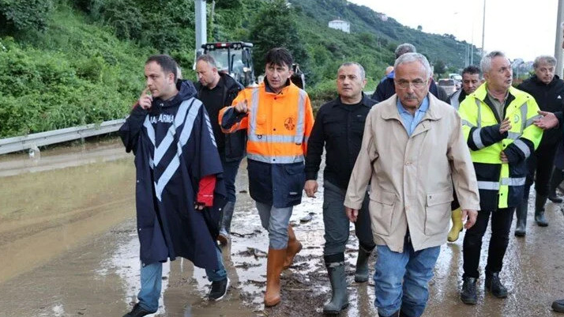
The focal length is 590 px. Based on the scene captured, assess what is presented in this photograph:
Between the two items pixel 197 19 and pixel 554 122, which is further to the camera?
pixel 197 19

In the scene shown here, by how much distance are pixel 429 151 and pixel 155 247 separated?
2.16 metres

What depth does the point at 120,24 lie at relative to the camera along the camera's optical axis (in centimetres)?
3212

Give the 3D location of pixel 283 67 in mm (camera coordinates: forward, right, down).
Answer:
(4875, 12, -742)

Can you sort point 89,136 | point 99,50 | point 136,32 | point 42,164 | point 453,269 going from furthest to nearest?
point 136,32 > point 99,50 > point 89,136 > point 42,164 > point 453,269

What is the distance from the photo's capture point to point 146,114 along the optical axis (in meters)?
4.63

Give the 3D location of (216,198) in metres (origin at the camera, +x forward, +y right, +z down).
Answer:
(4.67, -0.51, 0.32)

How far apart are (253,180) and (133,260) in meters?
1.89

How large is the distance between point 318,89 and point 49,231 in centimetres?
2901

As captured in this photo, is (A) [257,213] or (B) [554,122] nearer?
(B) [554,122]

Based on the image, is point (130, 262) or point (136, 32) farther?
point (136, 32)

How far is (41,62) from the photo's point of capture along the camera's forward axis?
58.4 ft

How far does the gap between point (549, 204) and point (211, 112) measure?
17.2 ft

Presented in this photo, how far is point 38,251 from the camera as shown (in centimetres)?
648

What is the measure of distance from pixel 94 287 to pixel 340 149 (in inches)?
101

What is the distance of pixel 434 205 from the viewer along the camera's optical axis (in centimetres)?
374

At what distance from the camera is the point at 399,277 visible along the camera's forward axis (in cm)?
379

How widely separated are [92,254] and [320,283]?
2532 mm

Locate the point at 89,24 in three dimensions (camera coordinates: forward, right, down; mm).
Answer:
(30843, -9744, -6766)

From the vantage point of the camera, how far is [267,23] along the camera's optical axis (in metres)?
42.7

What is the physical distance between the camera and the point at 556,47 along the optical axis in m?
12.8

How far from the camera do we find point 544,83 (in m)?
6.76

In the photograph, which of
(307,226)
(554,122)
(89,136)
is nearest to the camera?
(554,122)
